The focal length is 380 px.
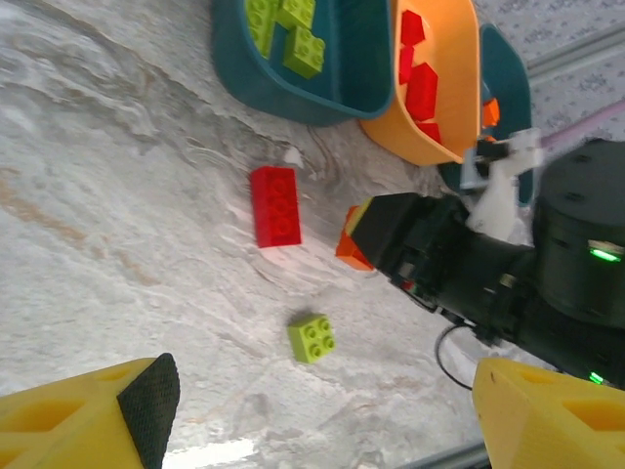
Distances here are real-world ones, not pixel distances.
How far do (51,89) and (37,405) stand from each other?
0.230m

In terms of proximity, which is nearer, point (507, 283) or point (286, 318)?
point (507, 283)

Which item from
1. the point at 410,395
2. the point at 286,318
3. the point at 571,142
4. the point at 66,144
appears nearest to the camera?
the point at 66,144

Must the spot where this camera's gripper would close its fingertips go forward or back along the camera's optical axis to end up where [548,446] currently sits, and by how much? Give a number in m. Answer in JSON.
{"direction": "back", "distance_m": 0.030}

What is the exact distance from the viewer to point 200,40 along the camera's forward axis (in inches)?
11.86

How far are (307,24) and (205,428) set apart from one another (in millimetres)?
347

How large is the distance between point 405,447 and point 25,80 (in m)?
0.455

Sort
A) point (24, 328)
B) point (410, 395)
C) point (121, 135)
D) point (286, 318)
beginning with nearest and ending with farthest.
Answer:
point (24, 328)
point (121, 135)
point (286, 318)
point (410, 395)

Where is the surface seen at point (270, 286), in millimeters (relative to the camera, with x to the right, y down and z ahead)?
(-38, 43, 319)

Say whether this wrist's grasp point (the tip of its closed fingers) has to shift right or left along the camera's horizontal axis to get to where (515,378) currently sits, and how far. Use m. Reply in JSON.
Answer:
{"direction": "right", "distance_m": 0.038}

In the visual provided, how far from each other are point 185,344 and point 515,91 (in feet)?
2.003

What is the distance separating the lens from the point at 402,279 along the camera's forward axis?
24.8 centimetres

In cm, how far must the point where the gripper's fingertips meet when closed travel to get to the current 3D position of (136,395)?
4.1

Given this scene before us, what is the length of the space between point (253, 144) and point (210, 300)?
0.134 m

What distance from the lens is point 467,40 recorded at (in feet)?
1.628

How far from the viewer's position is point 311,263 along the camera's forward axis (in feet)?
1.150

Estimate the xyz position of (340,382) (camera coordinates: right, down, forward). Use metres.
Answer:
(0.022, 0.138, 0.358)

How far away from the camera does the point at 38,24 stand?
23.0 centimetres

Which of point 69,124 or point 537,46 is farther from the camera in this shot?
point 537,46

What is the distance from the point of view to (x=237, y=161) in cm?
31.2

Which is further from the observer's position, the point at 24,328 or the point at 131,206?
the point at 131,206

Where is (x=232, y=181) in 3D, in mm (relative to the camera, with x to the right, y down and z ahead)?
(-67, -43, 307)

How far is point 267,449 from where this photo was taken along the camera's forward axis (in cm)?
30.0

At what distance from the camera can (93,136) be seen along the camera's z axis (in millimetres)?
243

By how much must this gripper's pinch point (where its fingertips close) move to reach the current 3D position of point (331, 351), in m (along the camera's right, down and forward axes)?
(0.012, 0.072, 0.262)

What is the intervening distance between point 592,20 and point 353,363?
0.804 meters

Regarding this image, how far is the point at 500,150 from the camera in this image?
0.257 m
